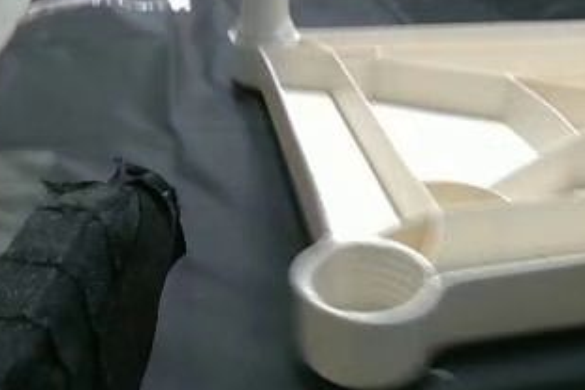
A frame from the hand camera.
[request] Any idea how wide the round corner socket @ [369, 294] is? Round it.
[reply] roughly 5 centimeters
